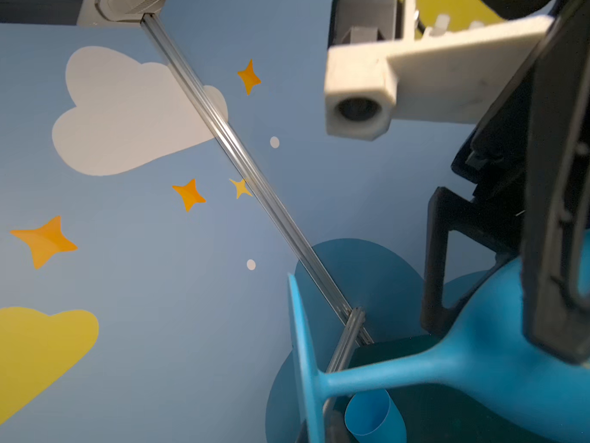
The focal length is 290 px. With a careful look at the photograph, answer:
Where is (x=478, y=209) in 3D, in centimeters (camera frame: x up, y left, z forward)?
(0.6, -10.1, 15.4)

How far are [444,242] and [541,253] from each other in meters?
0.086

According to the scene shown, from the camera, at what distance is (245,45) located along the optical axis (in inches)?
26.31

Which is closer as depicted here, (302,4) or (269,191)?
(302,4)

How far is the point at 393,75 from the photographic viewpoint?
0.407ft

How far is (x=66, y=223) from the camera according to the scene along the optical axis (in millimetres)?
475

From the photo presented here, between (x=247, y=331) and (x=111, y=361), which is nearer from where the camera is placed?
(x=111, y=361)

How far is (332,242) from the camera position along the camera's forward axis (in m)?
0.787

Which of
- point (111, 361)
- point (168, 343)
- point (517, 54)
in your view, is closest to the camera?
point (517, 54)

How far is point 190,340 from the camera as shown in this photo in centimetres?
52.8

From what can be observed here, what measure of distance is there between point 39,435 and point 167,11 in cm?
75.1

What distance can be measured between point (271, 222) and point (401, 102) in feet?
2.172

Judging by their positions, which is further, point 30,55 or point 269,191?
point 269,191

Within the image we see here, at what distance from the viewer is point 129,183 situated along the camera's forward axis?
56.5 centimetres

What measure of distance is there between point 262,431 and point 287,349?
6.65 inches

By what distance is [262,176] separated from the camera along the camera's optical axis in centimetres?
78.2

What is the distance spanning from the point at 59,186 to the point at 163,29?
0.421 meters

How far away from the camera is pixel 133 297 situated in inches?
19.45

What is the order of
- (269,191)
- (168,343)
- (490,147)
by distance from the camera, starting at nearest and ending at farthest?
(490,147)
(168,343)
(269,191)

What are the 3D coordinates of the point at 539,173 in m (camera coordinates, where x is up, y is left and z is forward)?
(0.012, -0.070, 0.080)

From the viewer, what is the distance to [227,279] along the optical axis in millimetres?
629

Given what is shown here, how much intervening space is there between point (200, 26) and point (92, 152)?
0.343 metres

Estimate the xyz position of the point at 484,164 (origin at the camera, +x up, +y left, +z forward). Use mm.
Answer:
(27, -102, 152)
